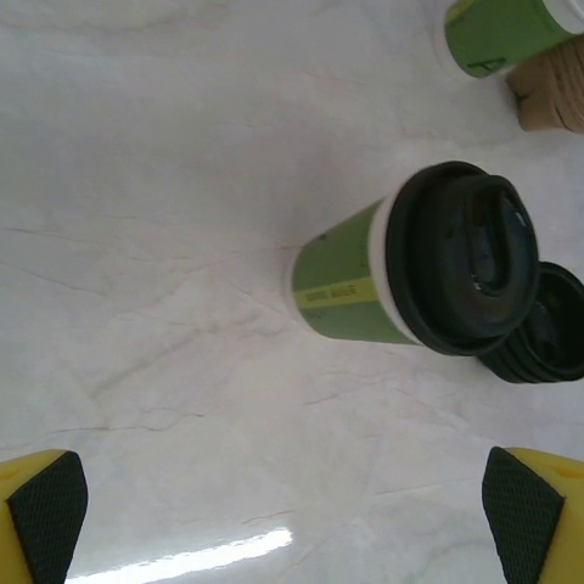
To line the gripper up with the cup located at (431, 268), it needs to move 0.06 m right.
Distance from the claw tips to the black lid located at (556, 346) is estimated at 0.34 m.
The along-axis distance from the fingertips to the cup located at (431, 268) works out to 0.11 m.
